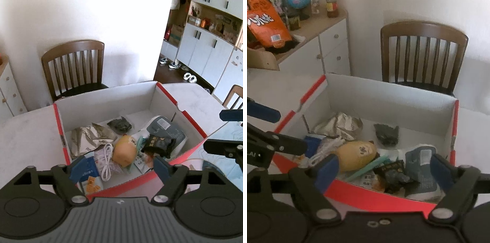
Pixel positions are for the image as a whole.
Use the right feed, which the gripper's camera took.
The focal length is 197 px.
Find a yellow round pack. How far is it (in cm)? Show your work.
Pixel: (358, 151)
Endpoints: (349, 141), (362, 168)
Size in the image = √((362 − 349)² + (168 − 141)²) = 30 px
Real size ≈ 4.8 cm
Depth = focal length × real size / size in the image = 197 × 4.8 / 30 = 31.5 cm
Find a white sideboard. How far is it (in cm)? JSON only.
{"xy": [326, 47], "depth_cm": 92.1}
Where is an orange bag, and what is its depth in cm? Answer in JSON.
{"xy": [263, 21], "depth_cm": 53.7}
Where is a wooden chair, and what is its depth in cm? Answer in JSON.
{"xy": [424, 52], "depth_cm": 102.9}
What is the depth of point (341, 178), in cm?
32.6
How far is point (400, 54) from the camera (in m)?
1.045
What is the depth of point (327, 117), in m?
0.447
